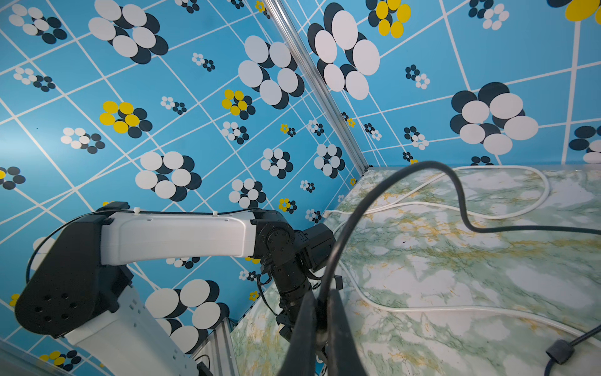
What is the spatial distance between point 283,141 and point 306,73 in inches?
9.65

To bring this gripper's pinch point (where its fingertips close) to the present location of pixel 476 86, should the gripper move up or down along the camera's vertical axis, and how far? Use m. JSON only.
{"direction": "up", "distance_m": 0.249}

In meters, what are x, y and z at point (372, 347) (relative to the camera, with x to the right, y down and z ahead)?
(0.106, 0.268, 0.369)

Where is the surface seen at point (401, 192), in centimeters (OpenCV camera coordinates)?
(26.9, 2.3, 63.5)

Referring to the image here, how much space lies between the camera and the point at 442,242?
17.32 inches

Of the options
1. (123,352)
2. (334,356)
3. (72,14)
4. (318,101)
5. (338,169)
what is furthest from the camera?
(338,169)

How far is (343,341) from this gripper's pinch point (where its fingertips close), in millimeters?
32

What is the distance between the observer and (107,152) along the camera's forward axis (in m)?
0.527

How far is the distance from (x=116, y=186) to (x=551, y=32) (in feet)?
3.111

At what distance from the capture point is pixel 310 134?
80.4 centimetres

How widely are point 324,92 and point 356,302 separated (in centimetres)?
65.2

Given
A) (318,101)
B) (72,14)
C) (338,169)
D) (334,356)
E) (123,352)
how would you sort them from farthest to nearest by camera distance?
(338,169) → (318,101) → (72,14) → (123,352) → (334,356)

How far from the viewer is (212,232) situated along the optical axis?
301 millimetres

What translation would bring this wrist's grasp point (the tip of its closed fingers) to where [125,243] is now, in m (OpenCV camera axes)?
(-0.233, 0.018, 0.164)

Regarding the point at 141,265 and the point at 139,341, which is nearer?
the point at 139,341

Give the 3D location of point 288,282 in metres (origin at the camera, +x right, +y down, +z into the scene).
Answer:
(-0.040, 0.156, 0.356)

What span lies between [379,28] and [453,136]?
1.051 feet

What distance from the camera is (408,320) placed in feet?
1.207

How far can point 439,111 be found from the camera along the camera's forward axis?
54.2 centimetres

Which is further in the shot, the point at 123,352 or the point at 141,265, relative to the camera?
the point at 141,265

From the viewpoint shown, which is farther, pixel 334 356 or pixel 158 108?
pixel 158 108

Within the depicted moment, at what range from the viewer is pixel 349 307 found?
17.78 inches

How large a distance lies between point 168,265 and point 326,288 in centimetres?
67.3

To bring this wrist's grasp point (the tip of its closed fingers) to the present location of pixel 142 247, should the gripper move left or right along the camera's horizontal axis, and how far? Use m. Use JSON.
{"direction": "left", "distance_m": 0.218}

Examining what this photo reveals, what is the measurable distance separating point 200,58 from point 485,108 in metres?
0.755

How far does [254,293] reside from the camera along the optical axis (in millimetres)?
714

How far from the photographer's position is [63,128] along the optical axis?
487 mm
